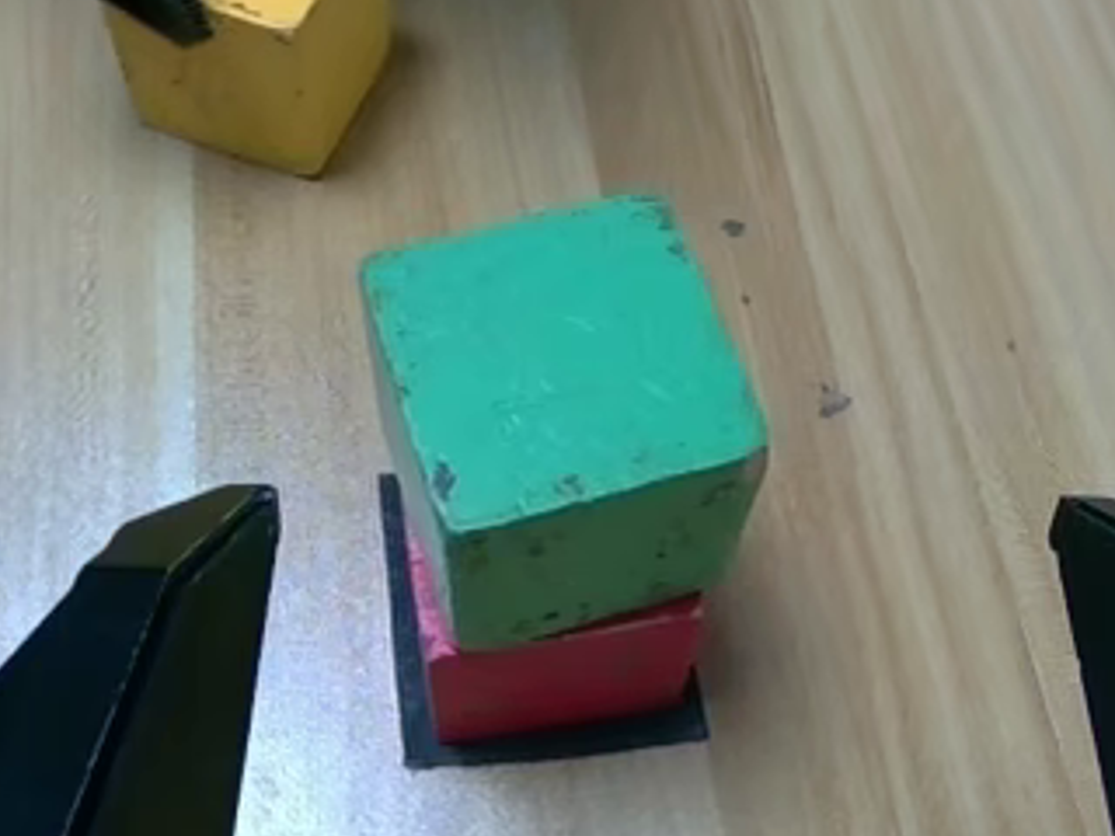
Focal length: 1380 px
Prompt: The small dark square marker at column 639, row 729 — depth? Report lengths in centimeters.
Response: 22.9cm

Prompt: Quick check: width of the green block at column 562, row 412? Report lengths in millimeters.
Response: 45mm

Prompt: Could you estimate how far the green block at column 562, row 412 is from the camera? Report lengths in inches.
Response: 6.6in

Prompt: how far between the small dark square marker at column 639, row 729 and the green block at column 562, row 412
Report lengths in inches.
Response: 3.1in

